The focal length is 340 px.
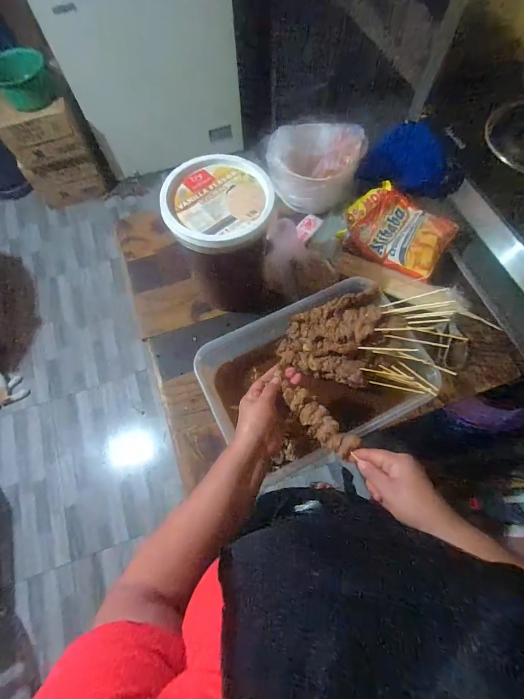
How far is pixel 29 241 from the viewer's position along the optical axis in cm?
167.8

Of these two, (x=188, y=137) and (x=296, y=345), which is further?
(x=188, y=137)

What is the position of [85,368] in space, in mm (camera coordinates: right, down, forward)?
(-735, 80, 1415)

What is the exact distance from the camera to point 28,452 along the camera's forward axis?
131.6 cm

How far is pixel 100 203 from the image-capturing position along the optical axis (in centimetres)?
176.2

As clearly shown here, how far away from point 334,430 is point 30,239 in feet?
6.134

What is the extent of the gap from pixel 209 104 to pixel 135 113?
354 mm

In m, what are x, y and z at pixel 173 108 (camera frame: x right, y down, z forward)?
(-0.426, -1.154, 1.653)

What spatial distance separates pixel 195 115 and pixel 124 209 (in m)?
0.588

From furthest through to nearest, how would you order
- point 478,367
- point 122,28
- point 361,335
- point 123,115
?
point 123,115, point 122,28, point 478,367, point 361,335

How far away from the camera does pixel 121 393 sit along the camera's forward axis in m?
1.404

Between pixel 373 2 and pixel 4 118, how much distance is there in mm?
1439

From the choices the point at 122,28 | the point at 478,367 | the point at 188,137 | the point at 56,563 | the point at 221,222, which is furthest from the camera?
the point at 188,137

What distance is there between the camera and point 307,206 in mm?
780

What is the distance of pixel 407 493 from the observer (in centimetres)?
38.0

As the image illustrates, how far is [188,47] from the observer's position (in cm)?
145.1

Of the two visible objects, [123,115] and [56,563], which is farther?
[123,115]

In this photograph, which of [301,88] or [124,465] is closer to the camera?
[124,465]

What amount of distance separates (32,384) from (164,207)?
127.6 cm

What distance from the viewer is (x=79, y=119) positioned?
1.544 m

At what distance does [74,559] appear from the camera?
1.193 metres

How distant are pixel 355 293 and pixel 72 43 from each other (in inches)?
60.79

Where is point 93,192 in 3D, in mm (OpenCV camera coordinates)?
(-855, -792, 1736)
